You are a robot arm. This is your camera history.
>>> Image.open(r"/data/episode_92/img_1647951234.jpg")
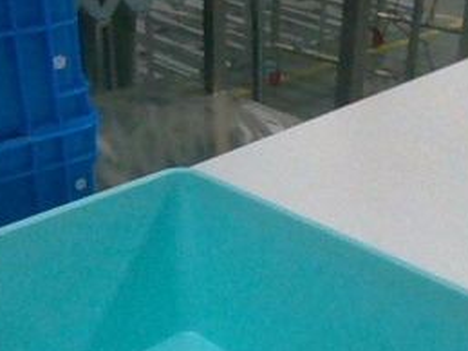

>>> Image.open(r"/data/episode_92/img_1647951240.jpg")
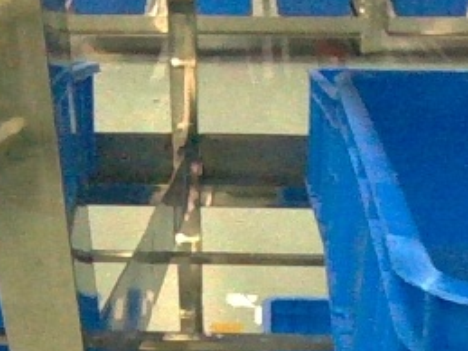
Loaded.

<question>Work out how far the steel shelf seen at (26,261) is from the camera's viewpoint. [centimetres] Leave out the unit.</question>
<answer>33.1</answer>
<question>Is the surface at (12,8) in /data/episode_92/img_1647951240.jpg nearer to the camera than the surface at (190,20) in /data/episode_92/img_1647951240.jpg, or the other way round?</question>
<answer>surface at (12,8) in /data/episode_92/img_1647951240.jpg</answer>
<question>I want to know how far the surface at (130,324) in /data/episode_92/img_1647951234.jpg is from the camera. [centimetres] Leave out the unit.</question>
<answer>38.3</answer>
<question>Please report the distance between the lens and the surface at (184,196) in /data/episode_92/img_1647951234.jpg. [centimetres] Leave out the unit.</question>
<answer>38.0</answer>
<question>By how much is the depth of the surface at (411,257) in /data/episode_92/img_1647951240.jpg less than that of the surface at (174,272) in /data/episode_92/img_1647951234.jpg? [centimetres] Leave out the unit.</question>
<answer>13.3</answer>
